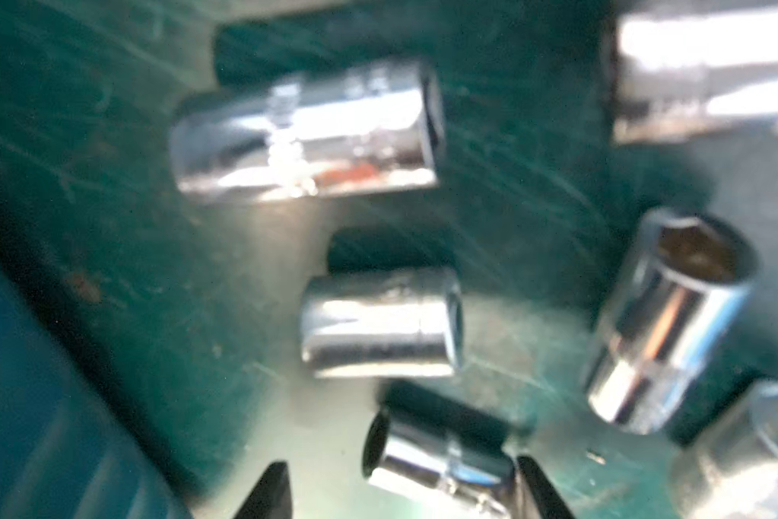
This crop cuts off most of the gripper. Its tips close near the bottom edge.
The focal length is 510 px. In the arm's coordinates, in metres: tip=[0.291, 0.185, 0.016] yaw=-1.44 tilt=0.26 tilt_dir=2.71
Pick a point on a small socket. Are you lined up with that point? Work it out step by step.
Small socket: pixel (438, 464)
Going straight down, the gripper lands at: (398, 456)
Error right in the picture ≈ 0.008 m
Error up in the picture ≈ 0.015 m
Picture right, in the arm's axes = (cos(yaw), sin(yaw)) = (cos(-1.44), sin(-1.44)) = (0.130, -0.991)
Picture up, in the arm's axes = (-sin(yaw), cos(yaw)) = (0.991, 0.130)
Move = error right · picture right + error up · picture up = 0.008 · (0.130, -0.991) + 0.015 · (0.991, 0.130) = (0.016, -0.006) m
Target = tip + move = (0.291, 0.185) + (0.016, -0.006) = (0.307, 0.179) m
Length of the move = √(0.016² + (-0.006)²) = 0.017 m
Lined up (within 0.02 m)? 0.017 < 0.02, so yes
